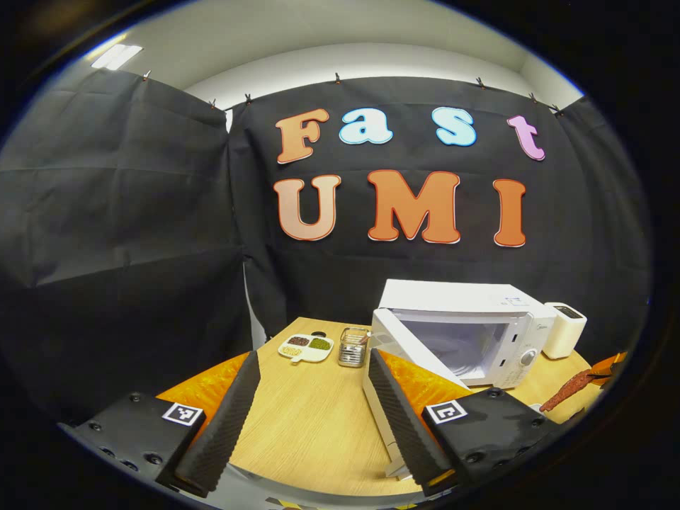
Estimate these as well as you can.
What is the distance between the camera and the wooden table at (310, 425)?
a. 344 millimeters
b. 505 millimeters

a

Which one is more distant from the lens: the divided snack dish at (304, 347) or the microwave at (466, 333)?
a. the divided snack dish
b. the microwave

a

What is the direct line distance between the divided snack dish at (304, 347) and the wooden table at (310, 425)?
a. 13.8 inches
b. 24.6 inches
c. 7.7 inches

a

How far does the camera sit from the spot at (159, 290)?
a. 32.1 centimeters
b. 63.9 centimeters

b

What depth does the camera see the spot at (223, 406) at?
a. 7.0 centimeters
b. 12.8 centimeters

a

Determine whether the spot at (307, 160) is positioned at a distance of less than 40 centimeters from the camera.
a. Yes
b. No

b

